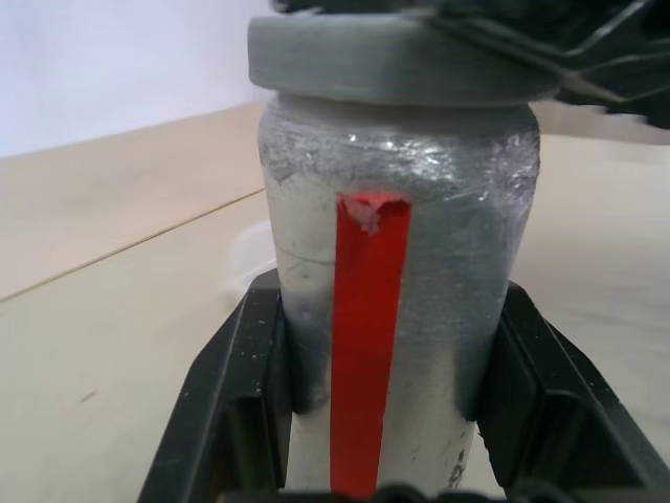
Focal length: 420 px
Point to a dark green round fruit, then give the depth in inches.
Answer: This image doesn't seem to have a dark green round fruit in it.
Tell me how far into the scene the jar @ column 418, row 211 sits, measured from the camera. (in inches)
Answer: The z-distance from the camera to the jar @ column 418, row 211 is 2.2 inches.
